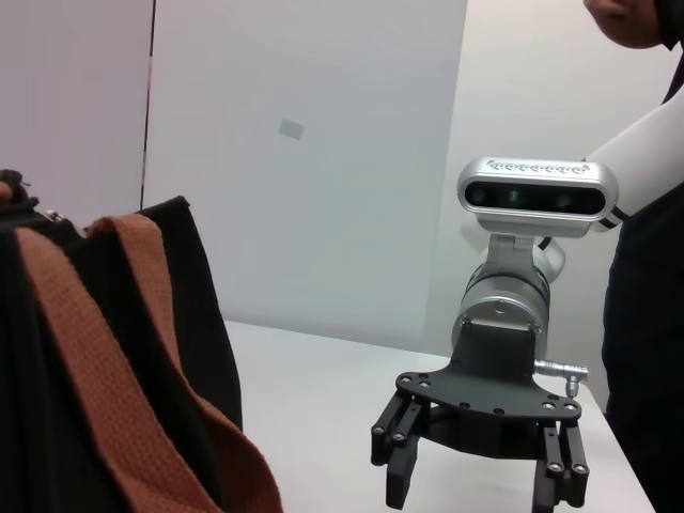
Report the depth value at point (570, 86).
61.1 in.
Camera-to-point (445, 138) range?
33.5 in.
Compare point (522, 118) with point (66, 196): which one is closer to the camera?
Point (66, 196).
